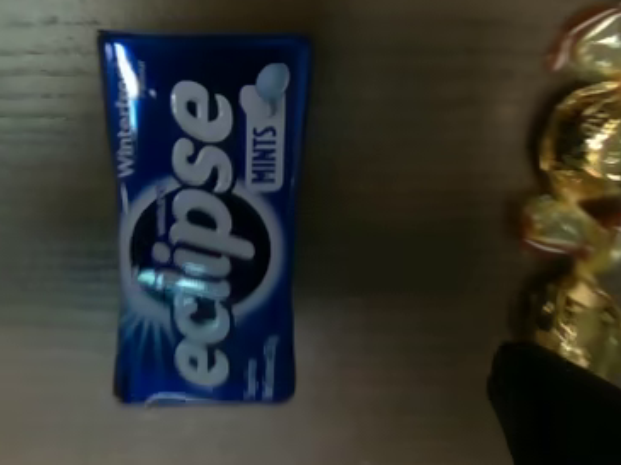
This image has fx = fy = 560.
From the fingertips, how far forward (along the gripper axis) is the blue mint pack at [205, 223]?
0.01 metres.
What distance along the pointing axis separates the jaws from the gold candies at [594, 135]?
0.03 metres.
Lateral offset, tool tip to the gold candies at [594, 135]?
Right: 0.07 metres.
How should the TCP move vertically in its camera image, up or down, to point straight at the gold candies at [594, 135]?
Up.
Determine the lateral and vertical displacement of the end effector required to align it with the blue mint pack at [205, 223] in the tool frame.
Left: 0.01 metres / up: 0.02 metres.
